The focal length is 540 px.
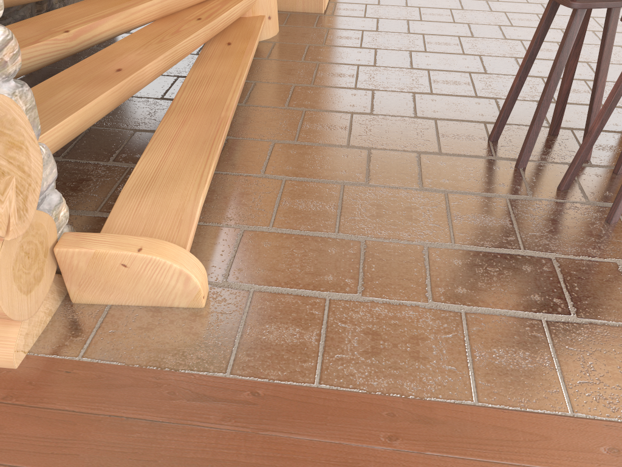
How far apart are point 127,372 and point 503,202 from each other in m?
1.88

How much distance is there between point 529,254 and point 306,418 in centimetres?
126

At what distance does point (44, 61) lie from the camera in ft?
8.98

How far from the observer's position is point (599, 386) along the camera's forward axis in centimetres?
180

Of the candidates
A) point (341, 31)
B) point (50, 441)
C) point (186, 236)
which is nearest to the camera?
point (50, 441)

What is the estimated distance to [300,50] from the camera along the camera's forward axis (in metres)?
4.25

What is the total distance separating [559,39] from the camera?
4601mm

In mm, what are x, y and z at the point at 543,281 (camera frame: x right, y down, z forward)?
(950, 197, 2202)

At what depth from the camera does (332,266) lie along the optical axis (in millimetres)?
2246

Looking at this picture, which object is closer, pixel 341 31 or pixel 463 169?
pixel 463 169

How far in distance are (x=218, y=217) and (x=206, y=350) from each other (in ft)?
2.57

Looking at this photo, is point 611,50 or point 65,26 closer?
point 611,50

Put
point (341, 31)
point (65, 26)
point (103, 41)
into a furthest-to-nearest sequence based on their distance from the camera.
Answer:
point (341, 31)
point (103, 41)
point (65, 26)

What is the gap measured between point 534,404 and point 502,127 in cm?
181

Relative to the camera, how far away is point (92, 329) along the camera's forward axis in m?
1.95

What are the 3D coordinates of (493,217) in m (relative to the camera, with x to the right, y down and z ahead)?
(0.86, -0.07, 2.54)

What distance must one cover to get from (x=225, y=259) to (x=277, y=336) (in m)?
0.48

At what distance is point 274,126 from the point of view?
3.23 m

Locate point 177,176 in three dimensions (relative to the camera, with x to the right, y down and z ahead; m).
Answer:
(-0.60, -0.26, 2.40)

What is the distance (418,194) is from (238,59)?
162cm

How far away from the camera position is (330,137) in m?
3.14

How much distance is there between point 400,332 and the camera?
1970 millimetres

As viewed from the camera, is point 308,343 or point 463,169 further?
point 463,169
